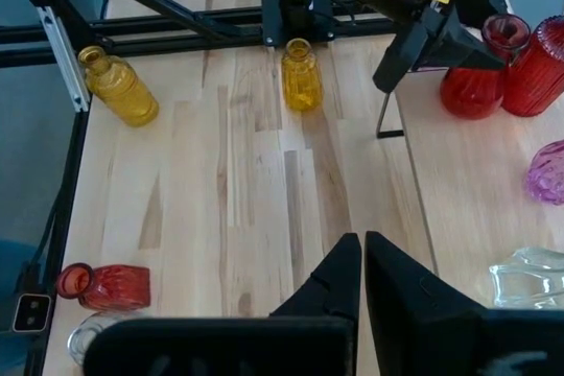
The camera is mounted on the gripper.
**Question:** Say the yellow vase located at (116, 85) is blown leftward. Does it drift toward the middle or the edge of the image? Answer in JSON.
**Answer:** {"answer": "the edge"}

**Question:** Suppose the yellow vase and a cup placed at the exact middle of the image trade positions. Which way does the cup travel, right or left? Answer in JSON.
**Answer:** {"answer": "left"}

